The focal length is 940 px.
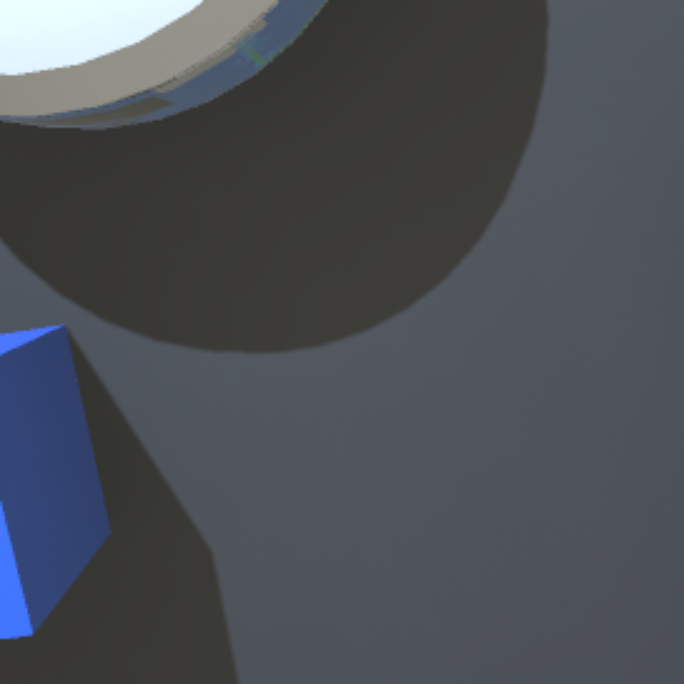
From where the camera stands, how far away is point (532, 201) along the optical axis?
134 mm

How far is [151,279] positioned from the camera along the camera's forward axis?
0.139 m

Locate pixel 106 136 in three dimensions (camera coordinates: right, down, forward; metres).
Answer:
(-0.034, -0.029, 0.136)

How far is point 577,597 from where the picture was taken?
0.145m

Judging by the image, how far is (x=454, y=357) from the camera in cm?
13.9

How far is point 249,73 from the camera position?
0.126 meters

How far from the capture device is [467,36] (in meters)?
0.131

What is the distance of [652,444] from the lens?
140 millimetres

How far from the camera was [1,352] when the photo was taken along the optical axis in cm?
12.0

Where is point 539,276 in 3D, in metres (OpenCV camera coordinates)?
(0.029, -0.009, 0.136)

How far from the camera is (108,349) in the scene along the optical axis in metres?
0.141
